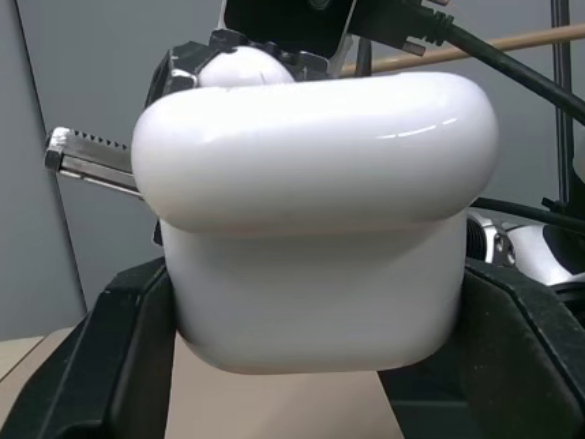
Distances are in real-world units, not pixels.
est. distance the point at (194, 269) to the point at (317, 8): 12.8 cm
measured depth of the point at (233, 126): 7.0 cm
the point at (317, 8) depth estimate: 18.3 cm
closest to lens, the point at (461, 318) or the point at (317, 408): the point at (461, 318)
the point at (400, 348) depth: 8.9 cm
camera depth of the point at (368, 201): 7.2 cm
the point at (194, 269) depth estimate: 8.4 cm
